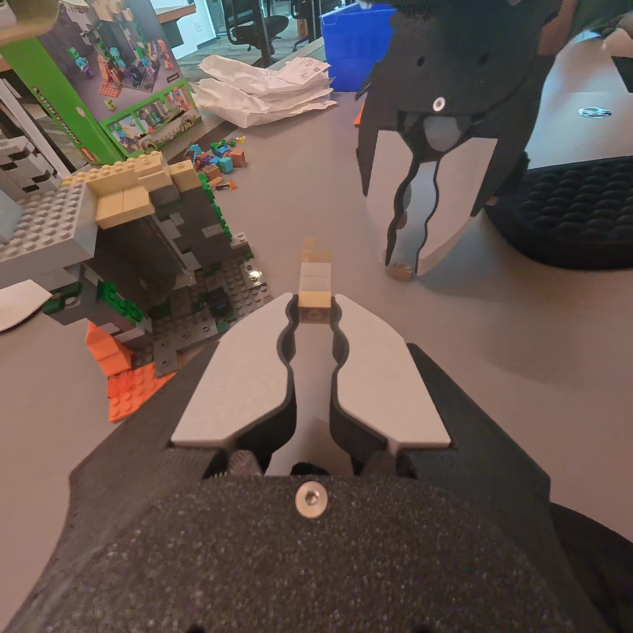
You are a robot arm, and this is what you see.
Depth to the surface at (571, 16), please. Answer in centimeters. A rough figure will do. about 14 cm
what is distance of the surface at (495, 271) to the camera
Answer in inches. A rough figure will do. about 8 in
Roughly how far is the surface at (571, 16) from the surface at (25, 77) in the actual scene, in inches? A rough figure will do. about 22 in
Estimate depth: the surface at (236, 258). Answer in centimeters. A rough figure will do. about 25 cm
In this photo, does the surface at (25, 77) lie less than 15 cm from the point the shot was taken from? no
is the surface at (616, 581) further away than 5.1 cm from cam yes
